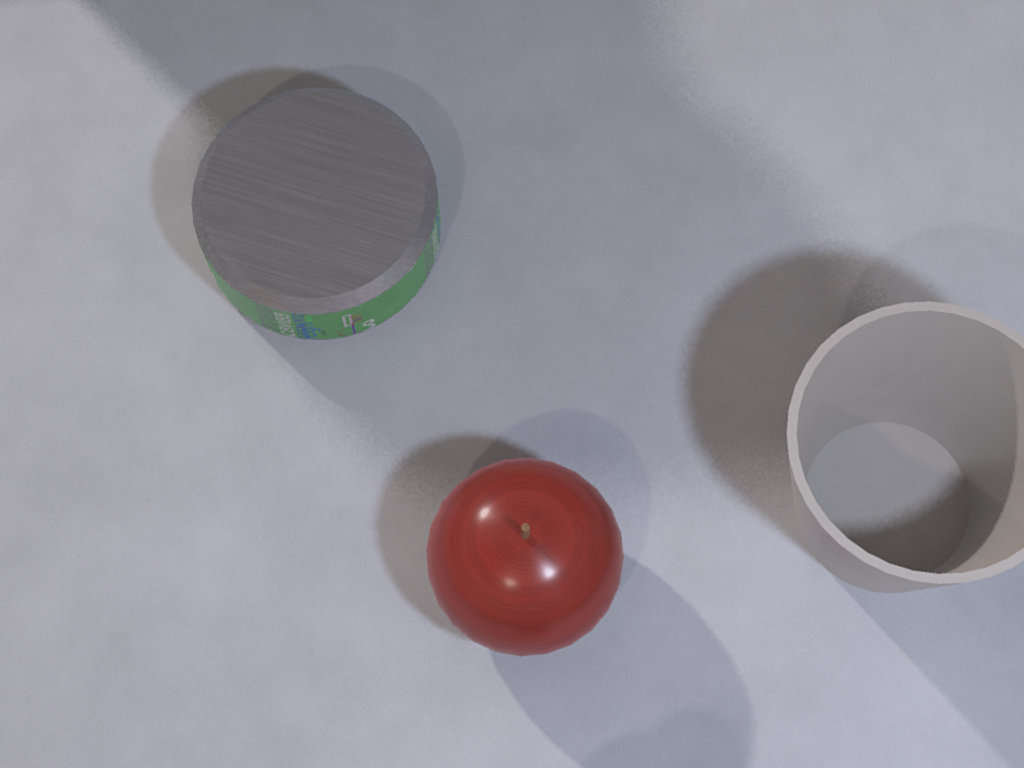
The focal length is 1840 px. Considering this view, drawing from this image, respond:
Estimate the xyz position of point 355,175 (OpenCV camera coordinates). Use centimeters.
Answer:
(-5.4, -7.2, 63.3)

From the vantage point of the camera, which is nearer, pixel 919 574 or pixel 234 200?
pixel 919 574

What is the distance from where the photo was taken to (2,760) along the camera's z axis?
605mm

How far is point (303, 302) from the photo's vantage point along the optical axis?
24.38 inches

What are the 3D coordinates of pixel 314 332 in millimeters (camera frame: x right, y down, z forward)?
(-69, -18, 639)

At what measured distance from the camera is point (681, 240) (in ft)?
2.174

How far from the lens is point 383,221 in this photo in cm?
62.7

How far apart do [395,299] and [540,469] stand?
92 mm

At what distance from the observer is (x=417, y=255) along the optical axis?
0.627 meters

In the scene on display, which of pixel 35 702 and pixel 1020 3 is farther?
pixel 1020 3

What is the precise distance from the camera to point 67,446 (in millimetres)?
639

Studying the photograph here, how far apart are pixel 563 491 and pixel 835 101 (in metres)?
0.201

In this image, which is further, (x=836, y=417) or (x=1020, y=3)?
(x=1020, y=3)

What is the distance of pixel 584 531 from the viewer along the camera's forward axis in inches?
22.57

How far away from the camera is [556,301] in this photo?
2.150ft

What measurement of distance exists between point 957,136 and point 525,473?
22.0 centimetres

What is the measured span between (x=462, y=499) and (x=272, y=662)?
92mm

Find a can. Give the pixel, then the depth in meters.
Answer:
[317,213], 0.628 meters
